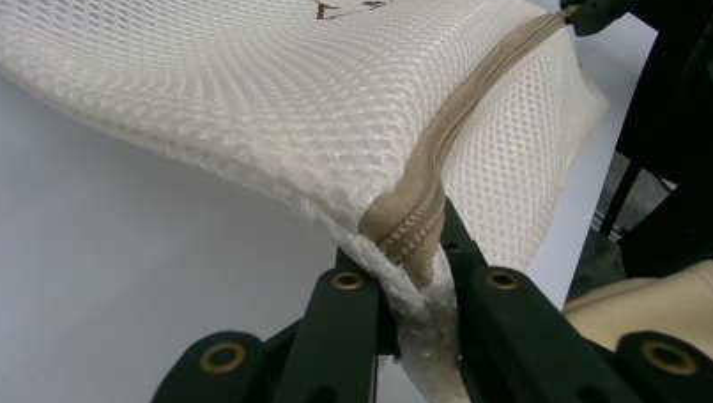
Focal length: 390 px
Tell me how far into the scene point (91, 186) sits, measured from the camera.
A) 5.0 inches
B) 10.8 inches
A)
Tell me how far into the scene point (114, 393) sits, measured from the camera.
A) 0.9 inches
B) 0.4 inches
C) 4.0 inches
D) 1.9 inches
C)
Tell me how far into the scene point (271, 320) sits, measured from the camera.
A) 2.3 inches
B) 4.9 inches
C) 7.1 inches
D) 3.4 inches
B)
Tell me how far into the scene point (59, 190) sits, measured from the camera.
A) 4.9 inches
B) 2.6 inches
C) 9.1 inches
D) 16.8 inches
A)
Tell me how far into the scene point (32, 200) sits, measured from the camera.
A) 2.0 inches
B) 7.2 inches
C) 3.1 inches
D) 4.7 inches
D)
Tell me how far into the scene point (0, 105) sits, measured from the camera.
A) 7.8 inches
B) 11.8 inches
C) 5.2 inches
C)
